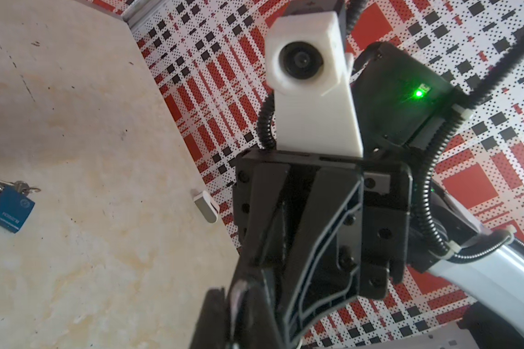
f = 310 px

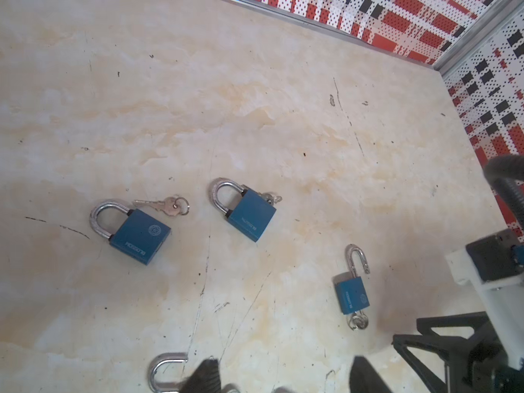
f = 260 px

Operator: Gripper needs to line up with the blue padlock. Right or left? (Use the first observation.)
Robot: Left
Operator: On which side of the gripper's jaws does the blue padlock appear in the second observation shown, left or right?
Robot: Right
